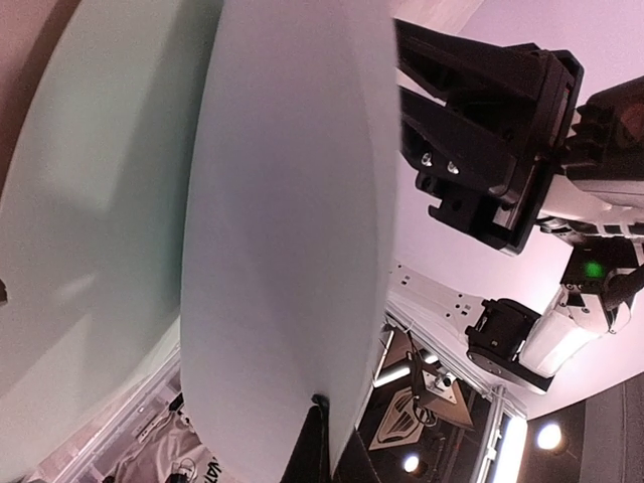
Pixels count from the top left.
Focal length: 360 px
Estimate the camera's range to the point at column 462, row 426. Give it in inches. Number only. 34.0
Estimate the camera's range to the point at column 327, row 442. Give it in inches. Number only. 2.9
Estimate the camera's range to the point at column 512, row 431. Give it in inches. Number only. 31.9
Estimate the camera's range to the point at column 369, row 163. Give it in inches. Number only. 2.8
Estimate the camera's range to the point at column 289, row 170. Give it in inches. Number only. 3.2
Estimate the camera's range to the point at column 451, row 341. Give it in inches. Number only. 35.9
